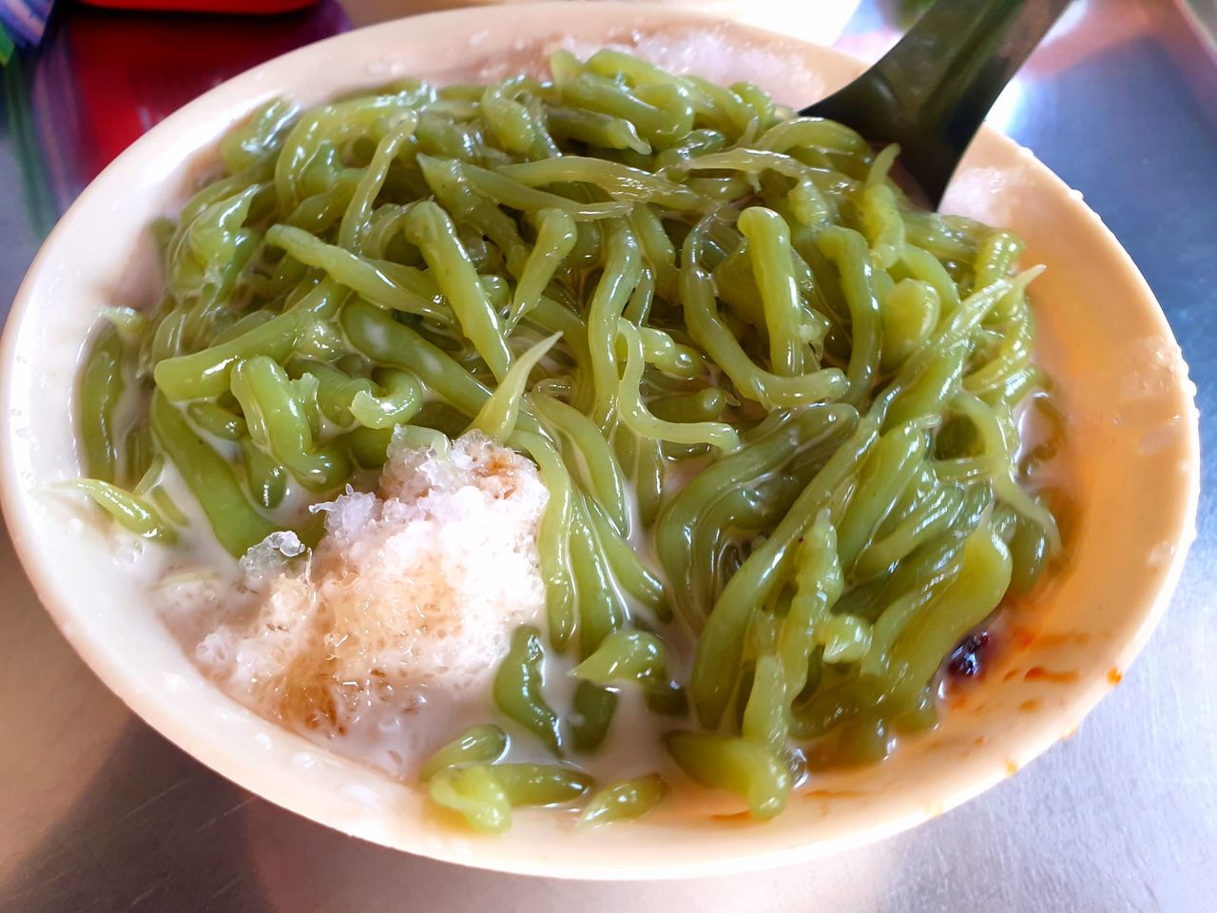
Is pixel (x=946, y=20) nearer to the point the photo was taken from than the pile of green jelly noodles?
no
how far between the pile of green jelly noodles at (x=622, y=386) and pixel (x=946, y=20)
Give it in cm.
7
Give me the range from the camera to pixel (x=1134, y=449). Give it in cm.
16
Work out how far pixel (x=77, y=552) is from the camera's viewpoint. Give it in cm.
15
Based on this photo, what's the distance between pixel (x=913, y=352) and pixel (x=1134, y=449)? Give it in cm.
3
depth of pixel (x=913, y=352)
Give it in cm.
16
